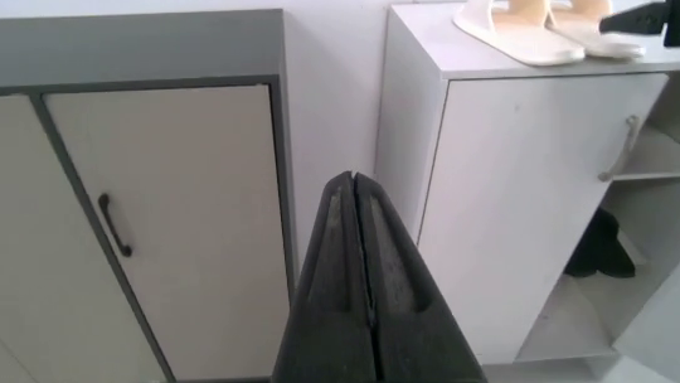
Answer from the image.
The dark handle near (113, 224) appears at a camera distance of 505 millimeters.
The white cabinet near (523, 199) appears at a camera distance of 546 millimeters.
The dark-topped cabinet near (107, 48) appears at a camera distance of 476 millimeters.
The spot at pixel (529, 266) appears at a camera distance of 639 millimeters.
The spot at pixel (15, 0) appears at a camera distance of 578 millimeters.
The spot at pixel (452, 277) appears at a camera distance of 637 millimeters.
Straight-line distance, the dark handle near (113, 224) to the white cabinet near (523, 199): 518 millimeters.
